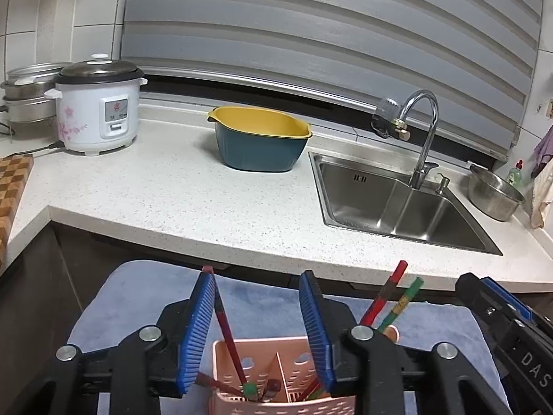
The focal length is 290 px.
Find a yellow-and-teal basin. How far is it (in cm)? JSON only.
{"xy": [259, 146], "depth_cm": 69.2}
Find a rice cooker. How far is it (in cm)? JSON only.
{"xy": [99, 109], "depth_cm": 60.7}
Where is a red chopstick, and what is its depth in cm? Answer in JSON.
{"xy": [229, 344], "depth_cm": 22.6}
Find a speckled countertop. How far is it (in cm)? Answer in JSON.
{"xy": [184, 198], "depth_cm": 58.5}
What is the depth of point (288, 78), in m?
0.93
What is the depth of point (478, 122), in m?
0.91
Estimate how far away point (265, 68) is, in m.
0.91
